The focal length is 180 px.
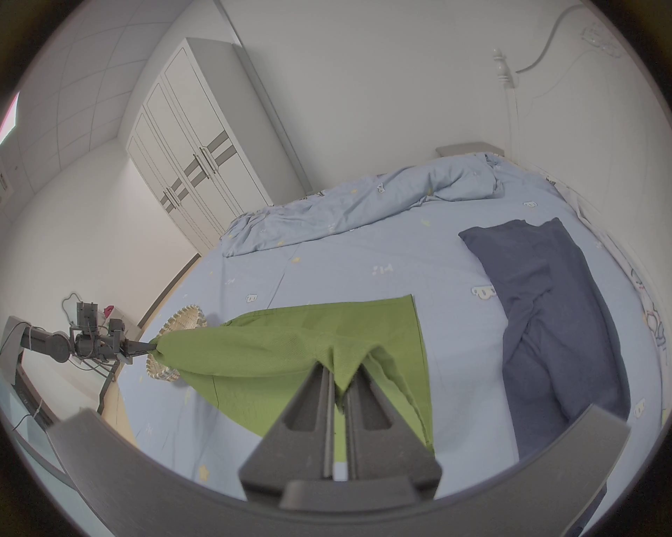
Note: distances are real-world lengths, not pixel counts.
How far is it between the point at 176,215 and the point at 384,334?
2.417 meters

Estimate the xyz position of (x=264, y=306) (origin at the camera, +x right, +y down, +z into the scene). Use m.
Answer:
(-0.202, 0.108, 0.487)

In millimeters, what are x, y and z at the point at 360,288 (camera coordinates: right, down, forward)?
(56, 46, 409)

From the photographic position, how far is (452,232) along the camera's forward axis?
426 millimetres

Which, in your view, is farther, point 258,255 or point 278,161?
point 278,161

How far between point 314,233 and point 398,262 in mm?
355

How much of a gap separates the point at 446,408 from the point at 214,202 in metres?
1.860

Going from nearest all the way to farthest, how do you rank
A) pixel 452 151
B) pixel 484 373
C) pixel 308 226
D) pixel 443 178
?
pixel 484 373, pixel 443 178, pixel 308 226, pixel 452 151

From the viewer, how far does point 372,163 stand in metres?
1.332

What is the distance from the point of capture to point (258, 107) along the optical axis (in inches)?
42.60

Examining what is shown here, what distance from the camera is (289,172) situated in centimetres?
145.1

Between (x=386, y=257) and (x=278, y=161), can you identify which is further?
(x=278, y=161)

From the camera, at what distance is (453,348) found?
24.2cm

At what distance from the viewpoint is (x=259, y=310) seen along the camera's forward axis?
46.0cm

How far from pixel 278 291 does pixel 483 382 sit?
0.513 metres

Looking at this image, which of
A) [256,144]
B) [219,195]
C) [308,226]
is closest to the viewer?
[308,226]

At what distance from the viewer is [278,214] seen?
0.893 metres

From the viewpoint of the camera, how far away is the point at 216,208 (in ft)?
4.621

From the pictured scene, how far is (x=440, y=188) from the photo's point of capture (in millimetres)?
555

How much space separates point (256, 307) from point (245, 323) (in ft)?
0.229

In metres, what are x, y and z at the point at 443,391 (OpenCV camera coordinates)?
(0.153, 0.175, 0.204)

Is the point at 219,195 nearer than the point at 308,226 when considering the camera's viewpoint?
No

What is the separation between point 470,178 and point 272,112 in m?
1.557
